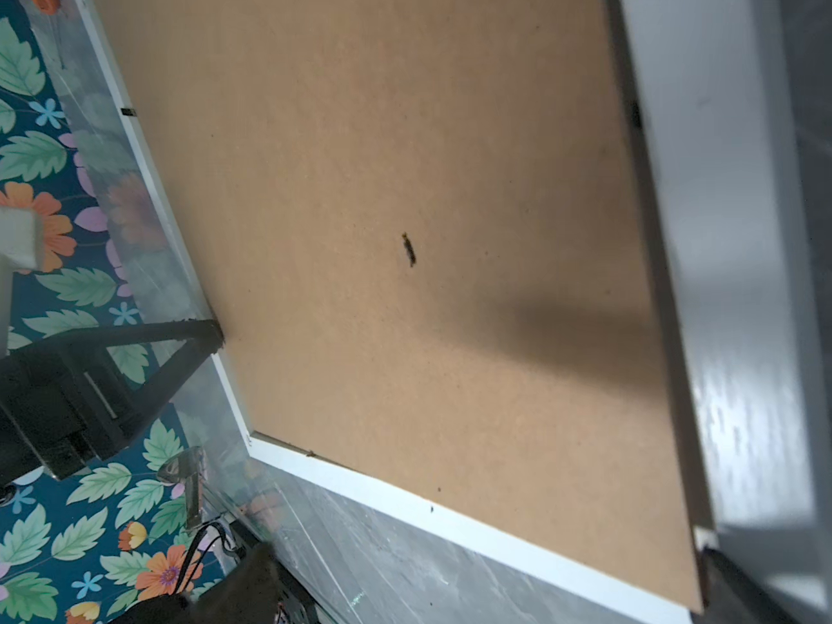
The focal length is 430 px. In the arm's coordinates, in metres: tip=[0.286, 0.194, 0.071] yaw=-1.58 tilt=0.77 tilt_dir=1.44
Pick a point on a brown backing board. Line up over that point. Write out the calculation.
Brown backing board: pixel (365, 97)
Going straight down, the gripper lands at: (584, 466)
Offset right in the image ≈ -0.074 m
Offset up in the image ≈ 0.093 m
Image right, in the arm's axes = (cos(yaw), sin(yaw)) = (cos(-1.58), sin(-1.58)) = (-0.009, -1.000)
Image up, in the arm's axes = (-sin(yaw), cos(yaw)) = (1.000, -0.009)
Move = offset right * image right + offset up * image up = -0.074 * (-0.009, -1.000) + 0.093 * (1.000, -0.009) = (0.094, 0.073) m
Goal = tip + move = (0.286, 0.194) + (0.094, 0.073) = (0.380, 0.267) m
Length of the move = sqrt(0.094^2 + 0.073^2) = 0.119 m
Already lined up (within 0.02 m)? 0.119 >= 0.02, so no
